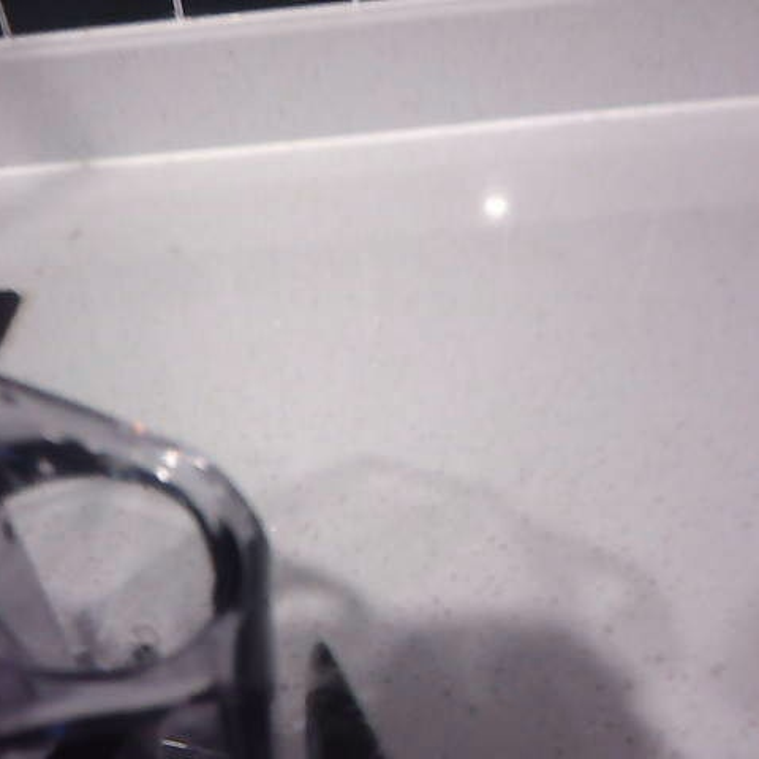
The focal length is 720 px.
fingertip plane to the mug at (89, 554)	6.3 centimetres
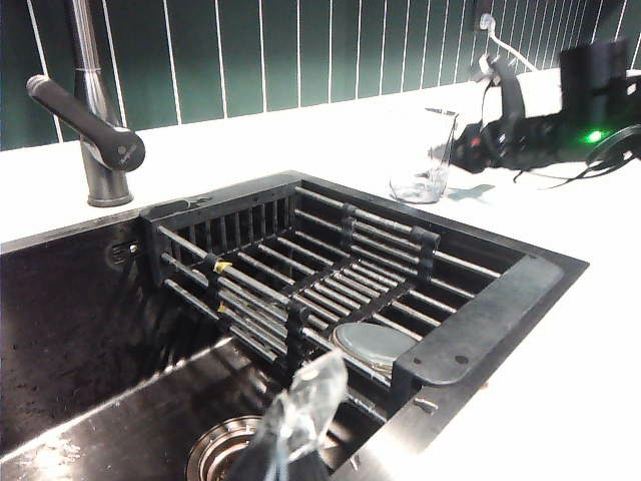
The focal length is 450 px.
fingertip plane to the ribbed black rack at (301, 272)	37.9 centimetres
